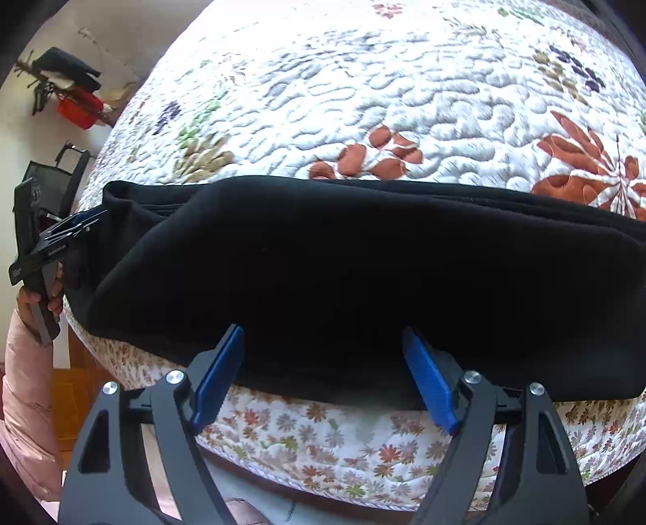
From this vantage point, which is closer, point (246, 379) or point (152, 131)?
point (246, 379)

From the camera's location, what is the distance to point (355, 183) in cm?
15.1

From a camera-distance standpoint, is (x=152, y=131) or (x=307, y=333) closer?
(x=307, y=333)

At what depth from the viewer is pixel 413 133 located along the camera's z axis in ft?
0.483

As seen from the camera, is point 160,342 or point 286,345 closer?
point 286,345

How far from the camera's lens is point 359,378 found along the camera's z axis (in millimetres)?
130

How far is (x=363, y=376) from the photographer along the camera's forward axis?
12.9 cm

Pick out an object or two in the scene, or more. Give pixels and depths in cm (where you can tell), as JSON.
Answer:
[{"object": "flowered side panel", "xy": [343, 452], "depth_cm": 12.7}, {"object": "red bag", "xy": [74, 109]}]

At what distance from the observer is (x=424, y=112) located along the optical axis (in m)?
0.145

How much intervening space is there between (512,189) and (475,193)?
31 millimetres

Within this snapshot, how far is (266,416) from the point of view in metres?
0.149

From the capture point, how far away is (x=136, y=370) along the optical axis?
0.671 feet

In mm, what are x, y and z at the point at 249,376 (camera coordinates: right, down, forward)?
(-51, 75, 151)

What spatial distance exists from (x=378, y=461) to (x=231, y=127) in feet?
1.037

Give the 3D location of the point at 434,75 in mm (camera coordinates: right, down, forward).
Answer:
(92, -160, 148)

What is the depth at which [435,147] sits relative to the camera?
0.140 m

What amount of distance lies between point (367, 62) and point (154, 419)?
0.284m

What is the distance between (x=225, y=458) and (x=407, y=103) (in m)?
0.334
